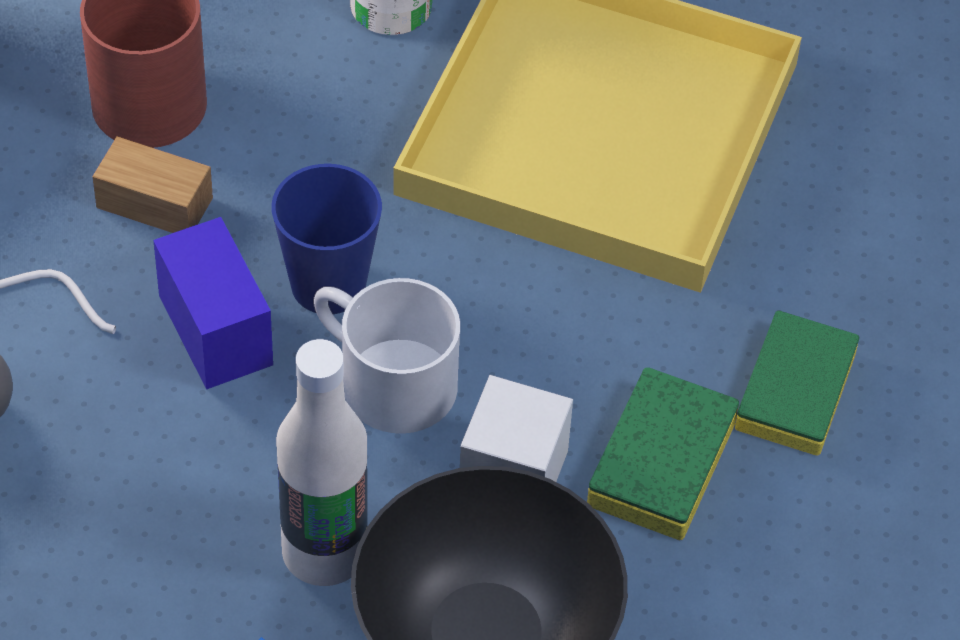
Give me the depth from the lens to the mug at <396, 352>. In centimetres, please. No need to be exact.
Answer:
207
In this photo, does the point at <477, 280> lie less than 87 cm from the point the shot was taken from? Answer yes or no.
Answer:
no
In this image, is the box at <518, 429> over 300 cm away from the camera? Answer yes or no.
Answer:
no
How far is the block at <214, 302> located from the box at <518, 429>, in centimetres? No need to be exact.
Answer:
24
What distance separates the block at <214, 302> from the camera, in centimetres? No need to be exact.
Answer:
201
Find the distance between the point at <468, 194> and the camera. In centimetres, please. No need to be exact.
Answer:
213
